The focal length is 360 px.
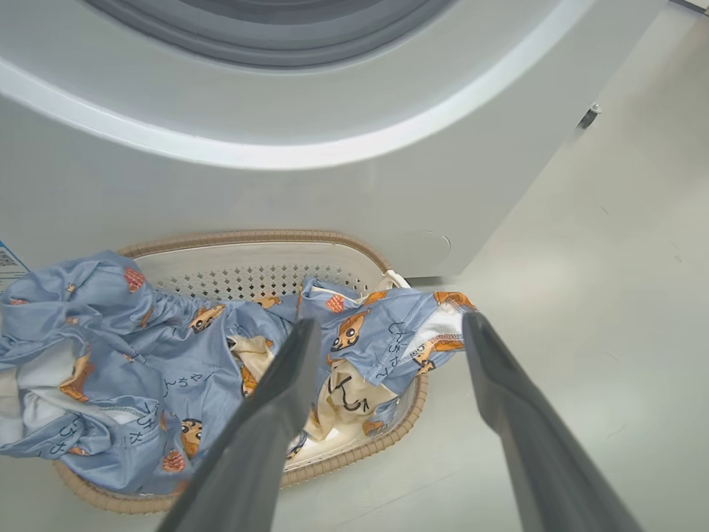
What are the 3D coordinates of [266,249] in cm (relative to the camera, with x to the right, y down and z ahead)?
(-9.0, -1.7, 38.3)

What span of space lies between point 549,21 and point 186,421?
1.502 ft

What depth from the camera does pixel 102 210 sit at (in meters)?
0.320

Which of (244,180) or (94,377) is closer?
(94,377)

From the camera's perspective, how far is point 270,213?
36.0 cm

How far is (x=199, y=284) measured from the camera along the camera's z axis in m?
0.387

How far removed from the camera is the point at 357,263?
0.415 meters

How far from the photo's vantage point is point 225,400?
355mm

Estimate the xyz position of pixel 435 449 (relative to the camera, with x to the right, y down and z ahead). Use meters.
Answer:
(0.101, 0.231, 0.438)

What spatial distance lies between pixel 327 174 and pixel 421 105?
0.103 m

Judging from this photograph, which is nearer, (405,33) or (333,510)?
(405,33)

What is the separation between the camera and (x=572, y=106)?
12.78 inches

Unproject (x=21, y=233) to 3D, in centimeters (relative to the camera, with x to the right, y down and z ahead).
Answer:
(-28.8, -2.8, 32.6)

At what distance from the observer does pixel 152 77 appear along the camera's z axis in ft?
0.855

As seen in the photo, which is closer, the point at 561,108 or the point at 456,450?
the point at 561,108

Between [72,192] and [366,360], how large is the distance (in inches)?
10.91

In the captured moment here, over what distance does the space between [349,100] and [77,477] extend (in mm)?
335

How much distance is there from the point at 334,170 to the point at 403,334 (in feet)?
0.533

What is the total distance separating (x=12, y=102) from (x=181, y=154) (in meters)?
0.101

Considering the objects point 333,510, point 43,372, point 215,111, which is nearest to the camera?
point 43,372

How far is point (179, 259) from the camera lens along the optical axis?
1.157 ft

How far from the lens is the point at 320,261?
1.370 feet

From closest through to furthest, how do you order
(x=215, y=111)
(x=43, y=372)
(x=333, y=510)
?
(x=43, y=372)
(x=215, y=111)
(x=333, y=510)
